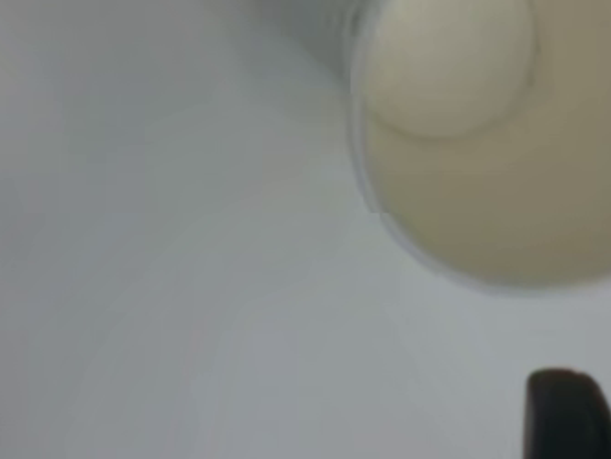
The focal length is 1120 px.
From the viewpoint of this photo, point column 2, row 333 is 36.2 cm away.
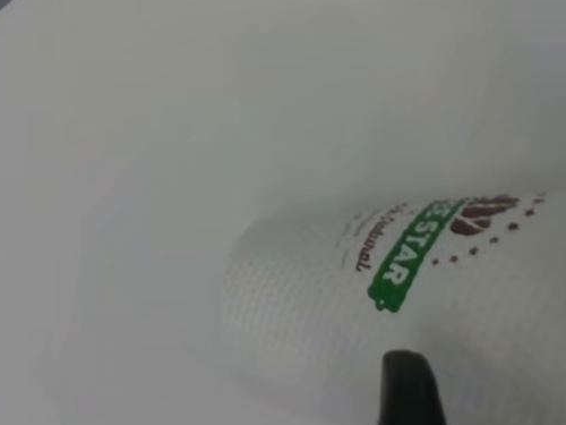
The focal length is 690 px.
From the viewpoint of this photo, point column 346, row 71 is 25.4 cm away.
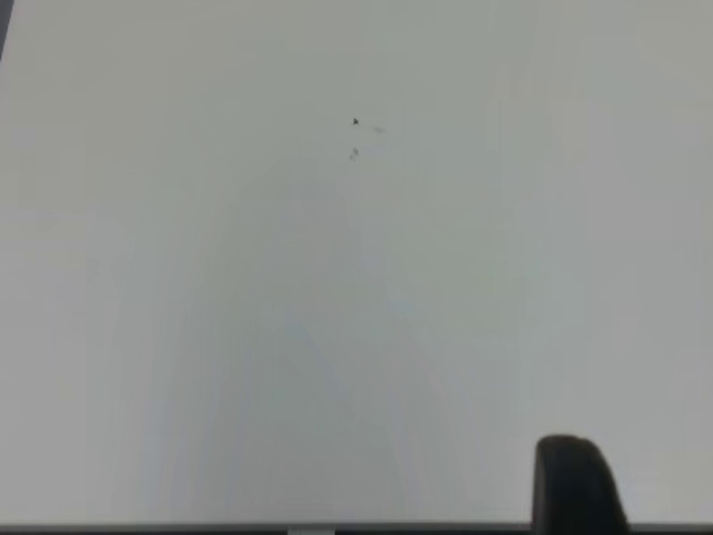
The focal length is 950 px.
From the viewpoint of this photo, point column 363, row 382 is 49.1 cm away.
